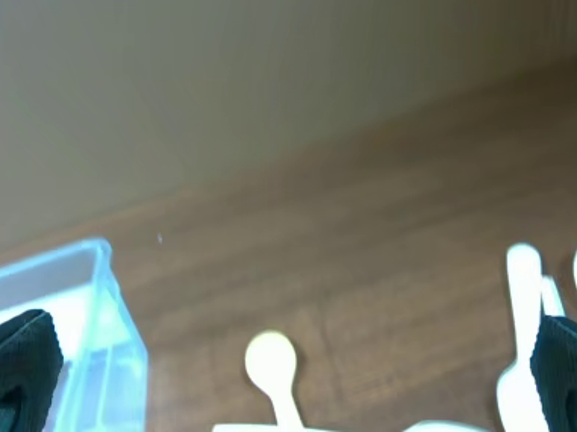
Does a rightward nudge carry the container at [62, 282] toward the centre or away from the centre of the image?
toward the centre
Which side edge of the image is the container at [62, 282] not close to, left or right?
right
